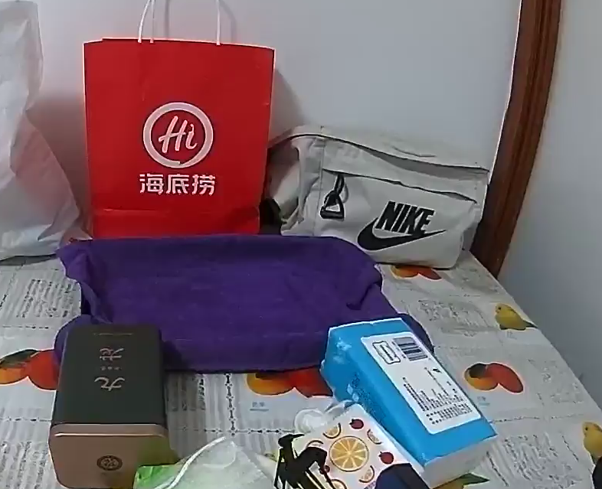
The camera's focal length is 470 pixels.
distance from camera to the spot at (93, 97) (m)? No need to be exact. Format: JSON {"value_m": 0.51}
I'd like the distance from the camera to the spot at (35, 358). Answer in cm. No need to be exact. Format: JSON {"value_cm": 38}
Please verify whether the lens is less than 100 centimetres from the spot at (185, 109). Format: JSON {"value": true}
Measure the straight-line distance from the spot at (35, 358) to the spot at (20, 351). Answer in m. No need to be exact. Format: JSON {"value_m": 0.02}
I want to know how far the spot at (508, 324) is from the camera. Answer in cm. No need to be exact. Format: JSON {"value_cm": 63}
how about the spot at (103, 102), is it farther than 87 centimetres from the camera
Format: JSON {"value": false}
